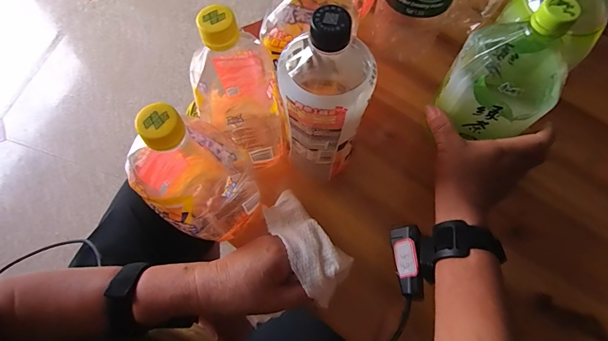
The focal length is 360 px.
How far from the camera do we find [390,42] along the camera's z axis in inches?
20.50

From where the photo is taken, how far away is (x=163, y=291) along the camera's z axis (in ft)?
1.051

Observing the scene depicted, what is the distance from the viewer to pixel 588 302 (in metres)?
0.388

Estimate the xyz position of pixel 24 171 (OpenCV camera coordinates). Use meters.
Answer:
(-0.825, 0.004, 1.057)

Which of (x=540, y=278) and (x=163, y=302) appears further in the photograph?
(x=540, y=278)

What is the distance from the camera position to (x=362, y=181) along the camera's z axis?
44.3 cm

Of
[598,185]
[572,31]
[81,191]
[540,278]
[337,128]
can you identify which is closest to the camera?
[337,128]

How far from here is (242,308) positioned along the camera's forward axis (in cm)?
32.6

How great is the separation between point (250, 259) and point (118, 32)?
4.003 ft

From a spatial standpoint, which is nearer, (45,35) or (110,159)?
(110,159)

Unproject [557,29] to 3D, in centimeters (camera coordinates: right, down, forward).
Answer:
(20.1, -11.2, 28.4)

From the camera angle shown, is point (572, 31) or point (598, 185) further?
point (598, 185)

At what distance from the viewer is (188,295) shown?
0.320 m

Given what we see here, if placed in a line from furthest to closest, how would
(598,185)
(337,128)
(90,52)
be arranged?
(90,52)
(598,185)
(337,128)

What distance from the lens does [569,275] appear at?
400mm

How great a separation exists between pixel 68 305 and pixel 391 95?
426 millimetres

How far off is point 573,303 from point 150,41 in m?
1.296

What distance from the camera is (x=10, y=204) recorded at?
3.349 feet

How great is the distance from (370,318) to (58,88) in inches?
48.96

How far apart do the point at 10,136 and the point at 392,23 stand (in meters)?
1.177

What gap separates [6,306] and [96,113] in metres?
0.941

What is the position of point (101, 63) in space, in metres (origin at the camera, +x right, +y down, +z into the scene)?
(-0.679, -0.357, 1.198)

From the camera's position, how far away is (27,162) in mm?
1070
